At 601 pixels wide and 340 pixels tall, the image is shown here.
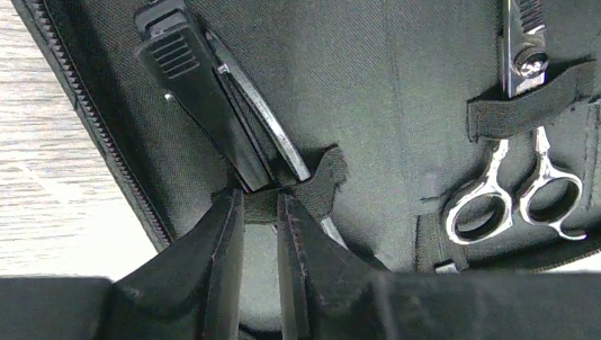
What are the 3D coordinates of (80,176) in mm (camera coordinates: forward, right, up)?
(142, -66, -2)

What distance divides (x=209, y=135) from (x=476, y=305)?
4.25 inches

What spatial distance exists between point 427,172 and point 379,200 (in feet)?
0.061

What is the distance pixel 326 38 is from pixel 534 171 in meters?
0.098

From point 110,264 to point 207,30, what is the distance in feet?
0.302

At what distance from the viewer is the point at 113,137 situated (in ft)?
0.419

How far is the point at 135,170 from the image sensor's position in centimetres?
13.5

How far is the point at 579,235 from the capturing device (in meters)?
0.204

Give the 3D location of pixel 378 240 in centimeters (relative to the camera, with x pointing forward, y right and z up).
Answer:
(18.4, 2.9, -2.6)

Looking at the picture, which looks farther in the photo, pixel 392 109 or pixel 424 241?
pixel 424 241

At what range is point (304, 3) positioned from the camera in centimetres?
12.3

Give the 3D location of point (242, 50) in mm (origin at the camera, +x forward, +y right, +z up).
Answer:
(126, -15, 32)

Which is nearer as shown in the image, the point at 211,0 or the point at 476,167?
the point at 211,0

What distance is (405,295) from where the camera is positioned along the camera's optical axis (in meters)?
0.034

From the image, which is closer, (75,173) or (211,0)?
(211,0)

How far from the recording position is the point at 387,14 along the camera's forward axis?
13.0 centimetres

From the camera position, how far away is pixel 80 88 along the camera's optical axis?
11.8 cm

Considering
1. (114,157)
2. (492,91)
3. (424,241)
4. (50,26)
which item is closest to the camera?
(50,26)

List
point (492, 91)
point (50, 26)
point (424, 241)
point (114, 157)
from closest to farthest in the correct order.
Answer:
1. point (50, 26)
2. point (114, 157)
3. point (492, 91)
4. point (424, 241)

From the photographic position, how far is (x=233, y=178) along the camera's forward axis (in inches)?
5.76

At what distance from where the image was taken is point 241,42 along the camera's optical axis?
0.124m

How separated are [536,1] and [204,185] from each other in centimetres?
10.9

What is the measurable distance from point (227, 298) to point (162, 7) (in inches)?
2.76
